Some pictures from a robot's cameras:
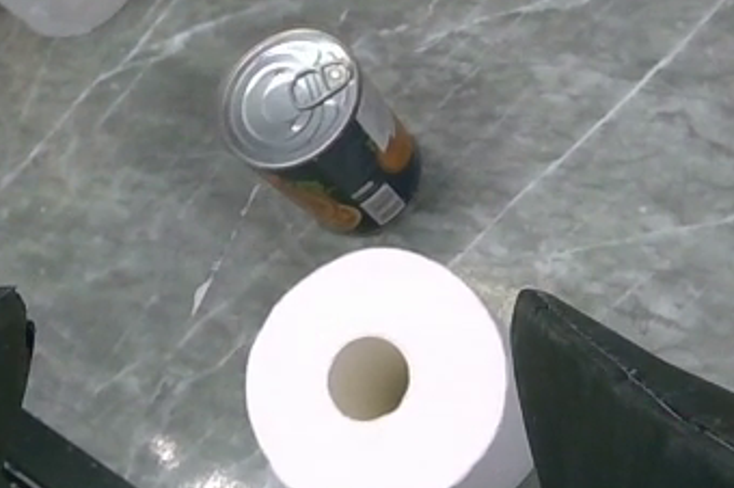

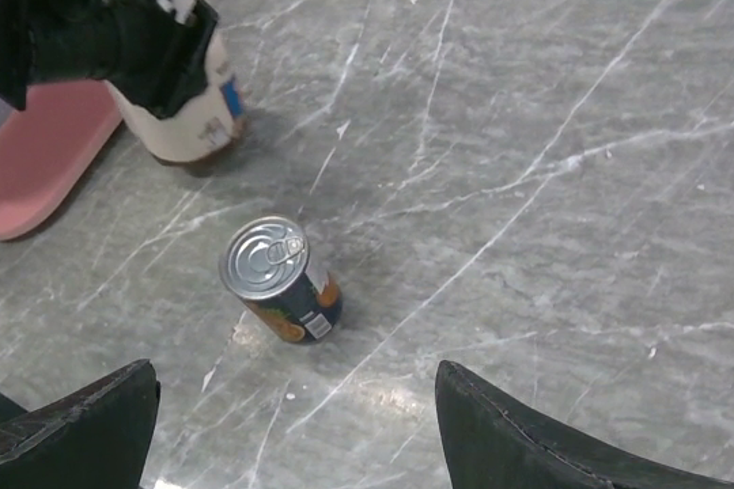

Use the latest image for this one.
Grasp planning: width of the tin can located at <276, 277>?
6.5cm
